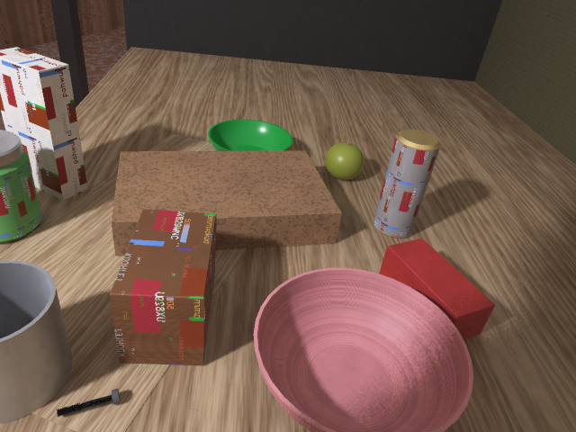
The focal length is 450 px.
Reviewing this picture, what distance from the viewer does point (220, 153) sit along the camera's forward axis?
0.633 meters

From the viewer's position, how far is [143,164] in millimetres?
584

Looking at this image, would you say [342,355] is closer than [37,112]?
Yes

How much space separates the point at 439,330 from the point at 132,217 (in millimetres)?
330

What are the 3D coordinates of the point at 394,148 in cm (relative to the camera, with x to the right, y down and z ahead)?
(12.8, -8.1, 54.4)

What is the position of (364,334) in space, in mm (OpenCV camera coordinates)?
(74, 115, 440)

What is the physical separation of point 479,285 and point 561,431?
17.9cm

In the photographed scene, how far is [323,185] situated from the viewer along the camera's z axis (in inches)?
23.26

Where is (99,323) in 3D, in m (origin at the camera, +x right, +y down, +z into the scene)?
(-0.176, 0.100, 0.423)

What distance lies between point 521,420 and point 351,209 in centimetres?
33.2

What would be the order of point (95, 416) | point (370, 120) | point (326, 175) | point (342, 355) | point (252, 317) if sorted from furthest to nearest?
1. point (370, 120)
2. point (326, 175)
3. point (252, 317)
4. point (342, 355)
5. point (95, 416)

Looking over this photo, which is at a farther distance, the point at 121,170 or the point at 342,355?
the point at 121,170

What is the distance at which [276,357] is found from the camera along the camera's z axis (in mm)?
391

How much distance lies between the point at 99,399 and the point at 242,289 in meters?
0.175

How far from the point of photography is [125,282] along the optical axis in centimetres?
35.6

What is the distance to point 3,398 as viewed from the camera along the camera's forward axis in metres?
0.323

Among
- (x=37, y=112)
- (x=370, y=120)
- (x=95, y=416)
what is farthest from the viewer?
(x=370, y=120)

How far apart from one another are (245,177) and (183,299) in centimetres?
26.1

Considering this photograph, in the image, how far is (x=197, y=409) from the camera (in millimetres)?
364

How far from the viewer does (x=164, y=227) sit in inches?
16.54

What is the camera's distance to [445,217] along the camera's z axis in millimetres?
652

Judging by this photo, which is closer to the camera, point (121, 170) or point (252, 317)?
point (252, 317)

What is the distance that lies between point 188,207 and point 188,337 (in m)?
0.180
